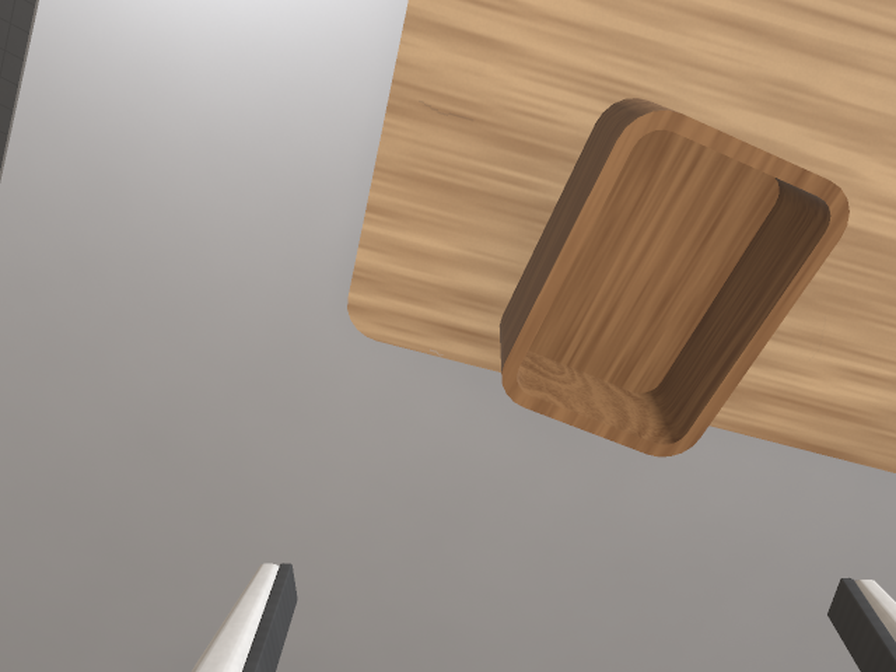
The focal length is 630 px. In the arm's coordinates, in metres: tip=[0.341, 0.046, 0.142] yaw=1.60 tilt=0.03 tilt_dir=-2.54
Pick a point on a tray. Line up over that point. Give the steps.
Tray: at (661, 277)
Going straight down, the gripper lands at: (528, 349)
Offset right in the picture ≈ 0.044 m
Offset up in the picture ≈ 0.012 m
Picture right, in the arm's axes = (cos(yaw), sin(yaw)) = (cos(1.60), sin(1.60)) = (-0.029, 1.000)
Picture up, in the arm's axes = (-sin(yaw), cos(yaw)) = (-1.000, -0.029)
Move = offset right · picture right + offset up · picture up = 0.044 · (-0.029, 1.000) + 0.012 · (-1.000, -0.029) = (-0.013, 0.044) m
New position = tip + move = (0.341, 0.046) + (-0.013, 0.044) = (0.328, 0.090) m
Distance to move = √((-0.013)² + 0.044²) = 0.046 m
Lined up before the move (within 0.02 m)? 0.046 ≥ 0.02, so no
